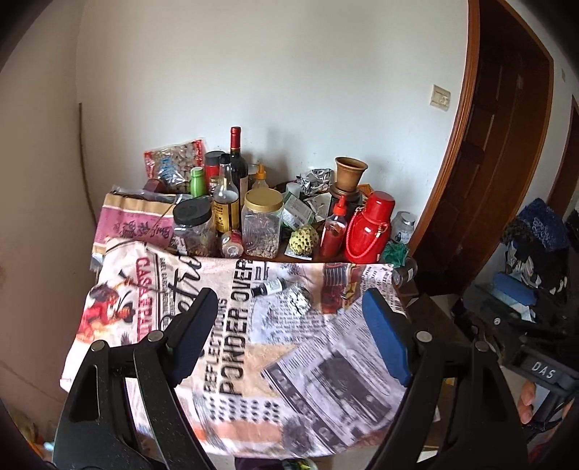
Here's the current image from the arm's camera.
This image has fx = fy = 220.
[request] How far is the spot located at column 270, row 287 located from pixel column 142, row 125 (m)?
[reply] 0.683
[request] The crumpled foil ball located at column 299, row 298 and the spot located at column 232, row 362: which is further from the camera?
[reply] crumpled foil ball
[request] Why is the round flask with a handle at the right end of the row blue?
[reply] It isn't blue; that flask is red.
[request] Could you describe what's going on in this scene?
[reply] A table covered with a printed cloth stands against a pale wall, with jars, bottles and other containers crowded along its back edge. Black robot grippers reach in from the bottom of the view, and another robot arm is visible at the right. A dark wooden door stands beyond the table on the right.
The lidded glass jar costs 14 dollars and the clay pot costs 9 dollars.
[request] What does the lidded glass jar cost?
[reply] 14 dollars
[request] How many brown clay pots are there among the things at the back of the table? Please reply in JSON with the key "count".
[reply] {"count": 1}
